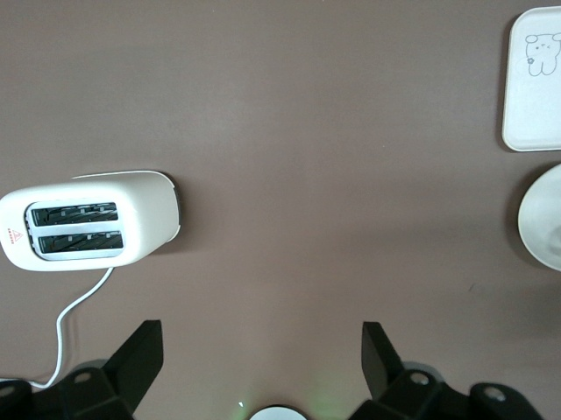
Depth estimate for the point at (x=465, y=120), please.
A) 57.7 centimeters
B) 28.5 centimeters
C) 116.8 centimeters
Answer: A
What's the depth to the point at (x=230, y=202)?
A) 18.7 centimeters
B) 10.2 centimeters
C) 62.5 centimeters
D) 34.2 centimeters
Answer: C
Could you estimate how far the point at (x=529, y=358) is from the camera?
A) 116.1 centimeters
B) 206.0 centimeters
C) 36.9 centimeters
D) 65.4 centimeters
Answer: D
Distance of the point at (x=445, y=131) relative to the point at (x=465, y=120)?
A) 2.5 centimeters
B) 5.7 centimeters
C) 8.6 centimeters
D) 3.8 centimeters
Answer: D
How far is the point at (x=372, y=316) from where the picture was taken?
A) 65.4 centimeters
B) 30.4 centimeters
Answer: A
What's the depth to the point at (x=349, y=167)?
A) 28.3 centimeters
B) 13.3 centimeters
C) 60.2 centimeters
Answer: C
